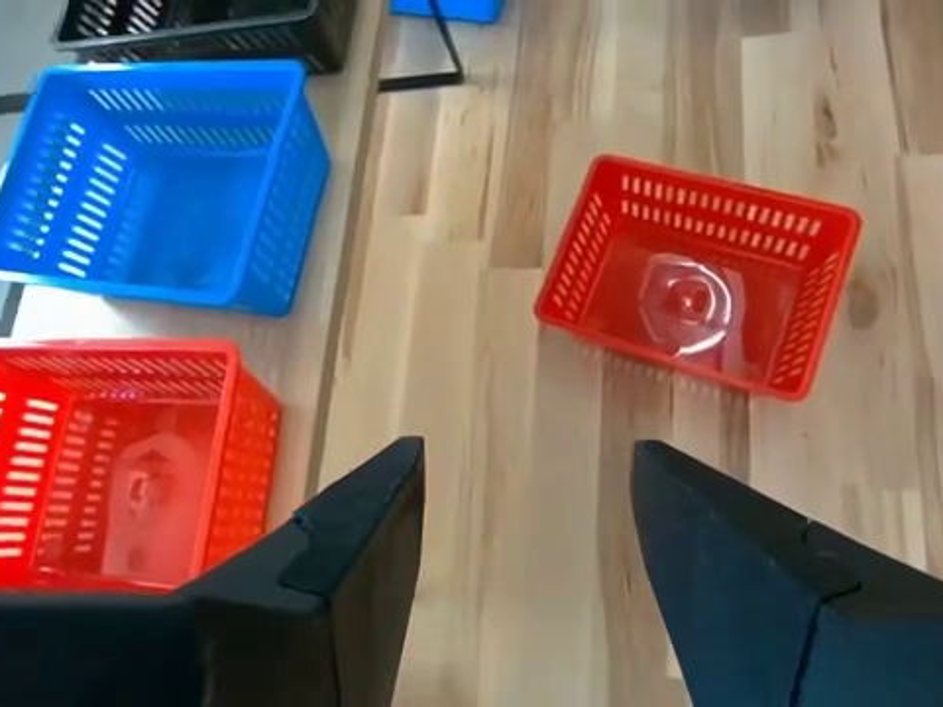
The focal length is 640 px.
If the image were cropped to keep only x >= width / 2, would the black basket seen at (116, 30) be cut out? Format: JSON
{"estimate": "yes"}
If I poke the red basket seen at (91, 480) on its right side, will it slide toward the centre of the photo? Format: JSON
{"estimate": "no"}
